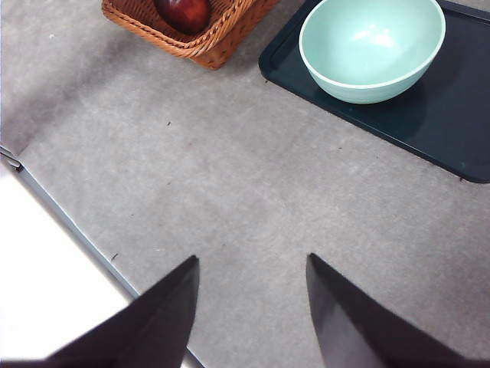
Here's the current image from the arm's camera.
<question>Imagine wiping the image blank with a sideways stroke beginning at the right border. Does the teal bowl at x=366, y=50 vanish ahead of the centre point?</question>
<answer>Yes.</answer>
<question>Is the teal bowl at x=366, y=50's pixel x-coordinate greater than half the image width?</question>
<answer>Yes.</answer>
<question>Which side edge of the image, left or right, would the dark tray at x=438, y=120 reach first if pushed sideways along the shortest route out?</question>
<answer>Right.</answer>
